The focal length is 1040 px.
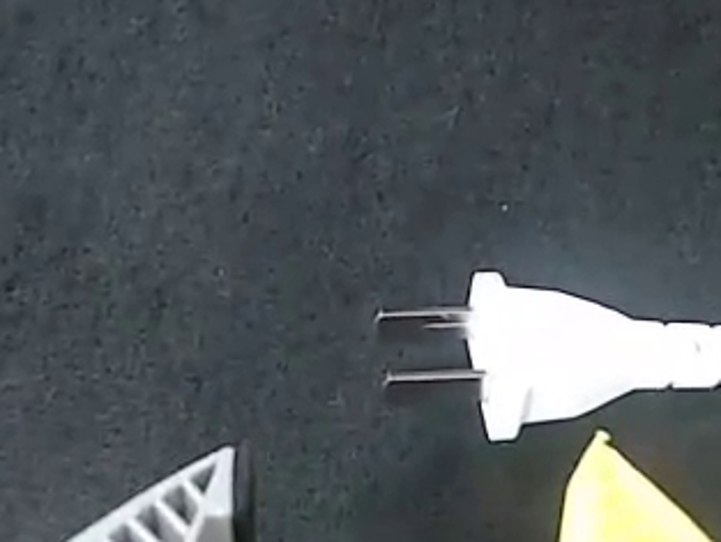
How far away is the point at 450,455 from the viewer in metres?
0.16

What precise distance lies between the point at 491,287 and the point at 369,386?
0.03m

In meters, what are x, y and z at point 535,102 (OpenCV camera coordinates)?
(0.028, -0.027, 0.173)

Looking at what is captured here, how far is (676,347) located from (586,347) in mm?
14

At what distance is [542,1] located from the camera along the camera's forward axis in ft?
0.58

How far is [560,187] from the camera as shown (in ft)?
0.56

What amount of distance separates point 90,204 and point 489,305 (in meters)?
0.07

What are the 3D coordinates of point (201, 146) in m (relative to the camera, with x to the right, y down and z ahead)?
(-0.027, -0.021, 0.176)

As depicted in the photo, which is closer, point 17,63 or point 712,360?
point 712,360

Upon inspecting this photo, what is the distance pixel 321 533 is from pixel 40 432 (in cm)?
4.9

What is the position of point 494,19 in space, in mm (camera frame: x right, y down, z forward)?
(22, -42, 177)

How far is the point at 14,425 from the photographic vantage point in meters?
0.17

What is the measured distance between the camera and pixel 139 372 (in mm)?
167

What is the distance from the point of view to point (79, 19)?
0.606ft

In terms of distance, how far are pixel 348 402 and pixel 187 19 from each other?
0.238 ft

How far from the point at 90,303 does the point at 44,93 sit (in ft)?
0.13

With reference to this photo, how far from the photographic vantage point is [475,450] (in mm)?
160

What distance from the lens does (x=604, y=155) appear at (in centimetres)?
17.0

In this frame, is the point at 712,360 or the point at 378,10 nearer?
the point at 712,360

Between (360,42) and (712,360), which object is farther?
(360,42)

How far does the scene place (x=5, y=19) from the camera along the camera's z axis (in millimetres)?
186
